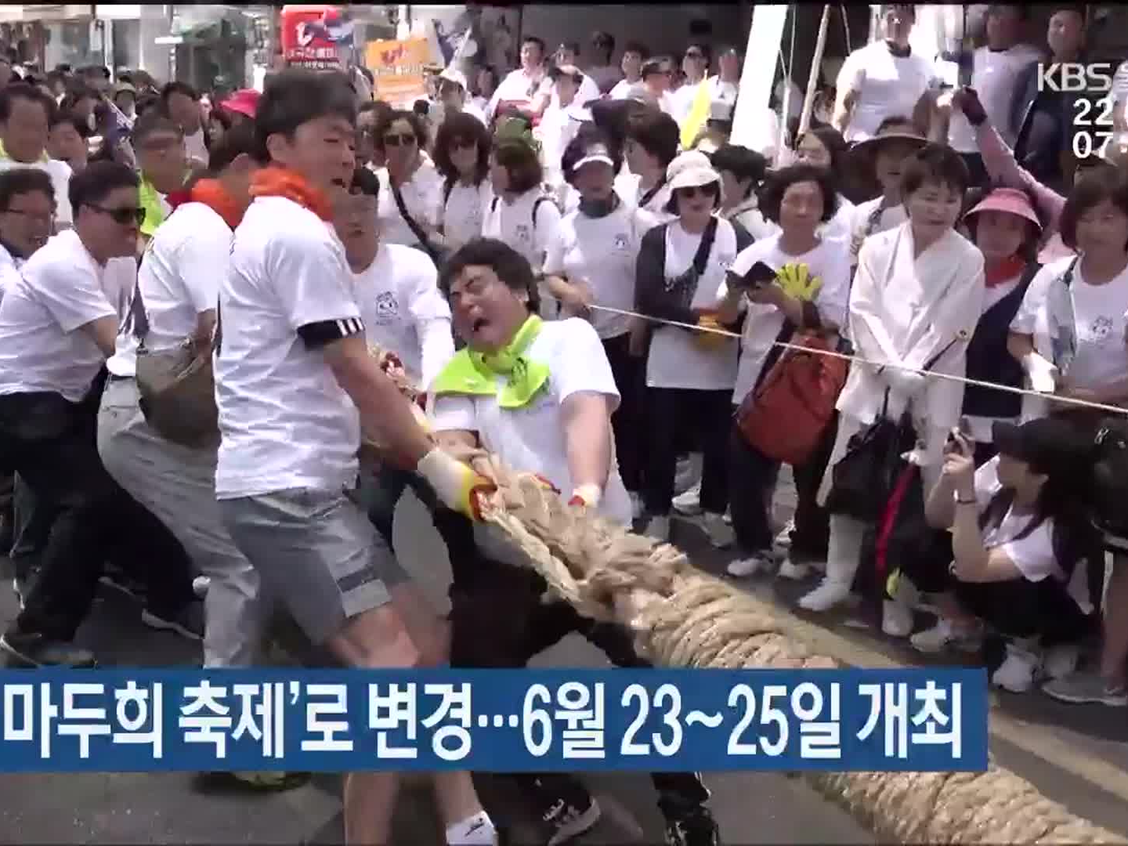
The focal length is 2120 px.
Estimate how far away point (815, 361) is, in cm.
574.4
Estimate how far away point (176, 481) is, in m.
5.203
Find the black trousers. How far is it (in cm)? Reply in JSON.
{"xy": [521, 635], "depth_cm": 438.4}
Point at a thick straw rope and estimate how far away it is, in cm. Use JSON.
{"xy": [746, 640], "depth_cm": 398.9}
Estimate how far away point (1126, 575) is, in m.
4.962
